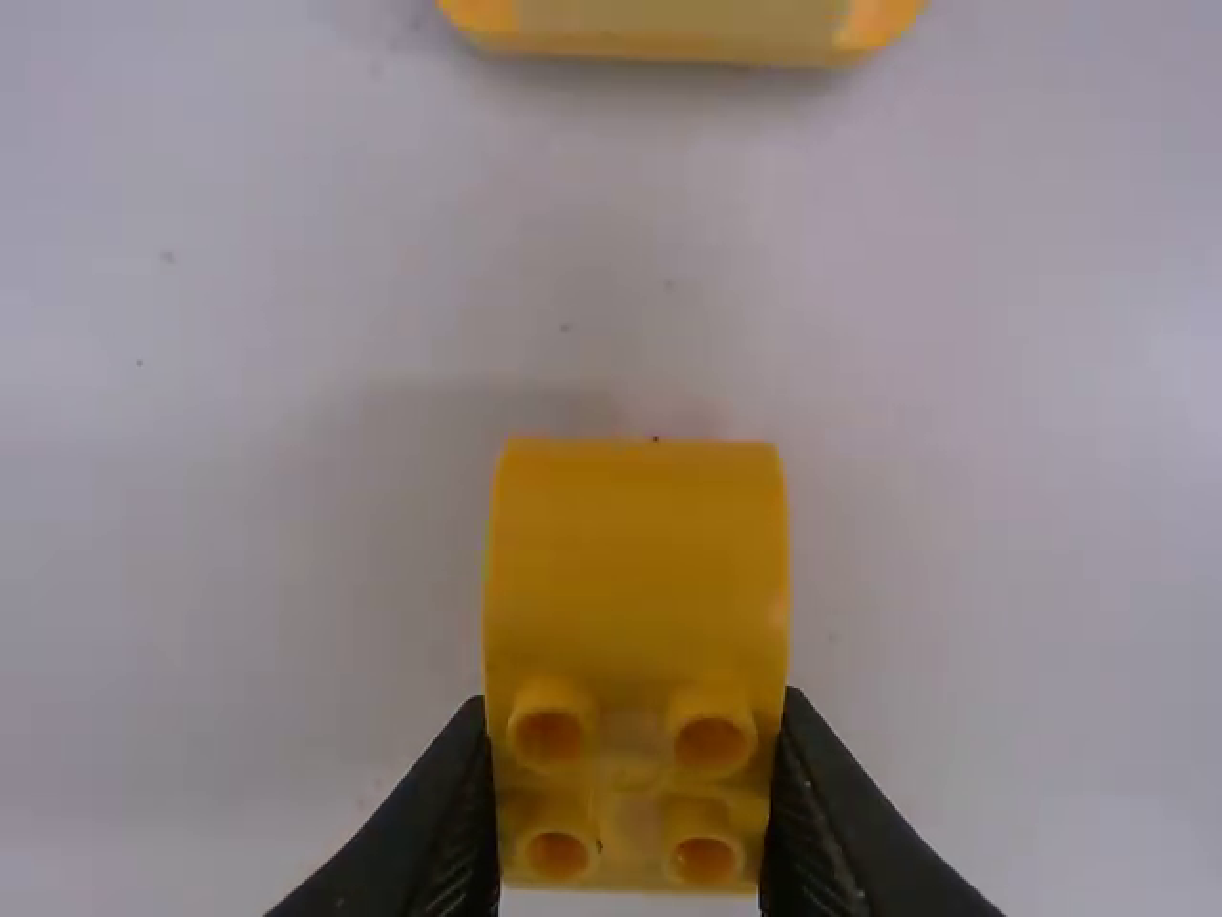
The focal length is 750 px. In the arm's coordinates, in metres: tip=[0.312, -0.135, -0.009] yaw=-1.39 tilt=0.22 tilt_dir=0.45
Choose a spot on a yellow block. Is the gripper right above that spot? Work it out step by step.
Yellow block: pixel (636, 554)
Where the gripper would land: (631, 736)
Gap right in the picture: about 0.002 m
Gap up in the picture: about 0.028 m
Picture right, in the arm's axes = (cos(yaw), sin(yaw)) = (cos(-1.39), sin(-1.39)) = (0.180, -0.984)
Picture up, in the arm's axes = (-sin(yaw), cos(yaw)) = (0.984, 0.180)
Move = gap right * picture right + gap up * picture up = 0.002 * (0.180, -0.984) + 0.028 * (0.984, 0.180) = (0.028, 0.003) m
Goal = tip + move = (0.312, -0.135) + (0.028, 0.003) = (0.340, -0.132) m
Distance to move = sqrt(0.028^2 + 0.003^2) = 0.028 m
Lined up (within 0.02 m)? 0.028 >= 0.02, so no
